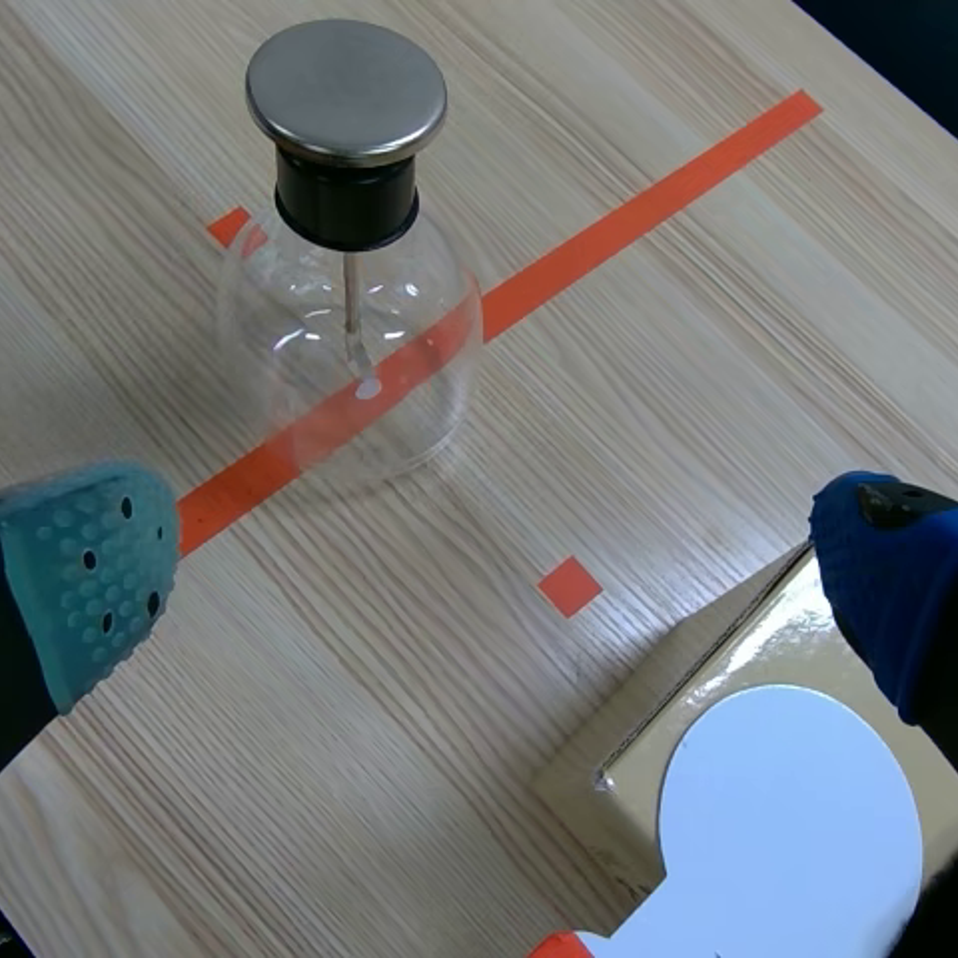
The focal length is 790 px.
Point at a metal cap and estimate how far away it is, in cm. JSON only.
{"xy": [344, 90], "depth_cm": 19.3}
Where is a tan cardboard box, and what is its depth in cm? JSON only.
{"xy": [769, 633], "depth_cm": 21.3}
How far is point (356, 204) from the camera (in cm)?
20.7
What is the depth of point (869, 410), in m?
0.382
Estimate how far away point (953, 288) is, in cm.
42.8
